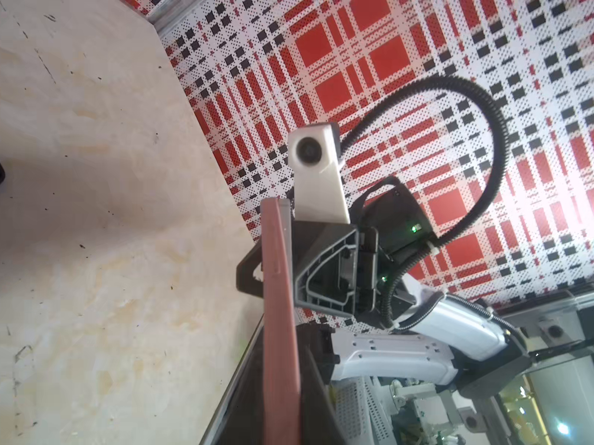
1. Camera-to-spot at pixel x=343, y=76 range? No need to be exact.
61 centimeters
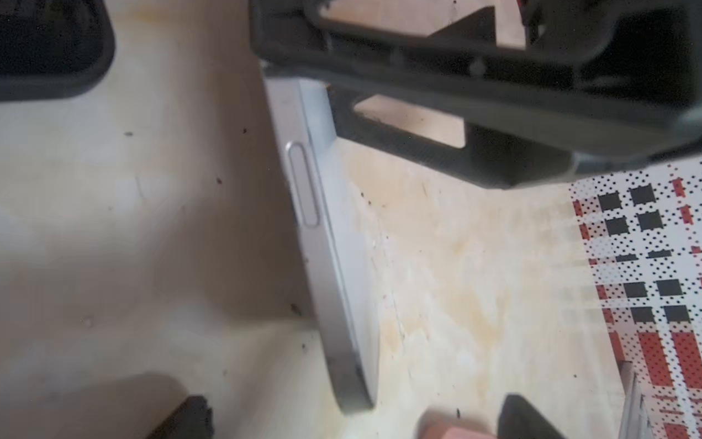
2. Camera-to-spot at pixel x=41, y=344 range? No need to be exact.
8 centimeters
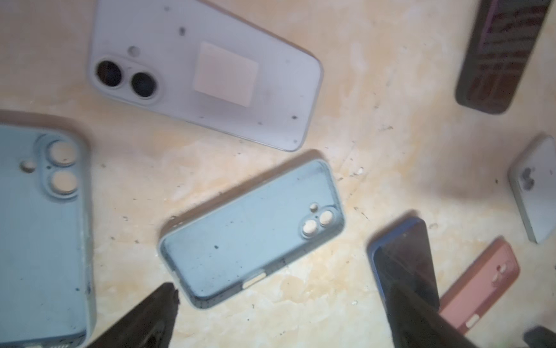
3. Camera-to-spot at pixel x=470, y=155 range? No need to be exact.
24 centimeters
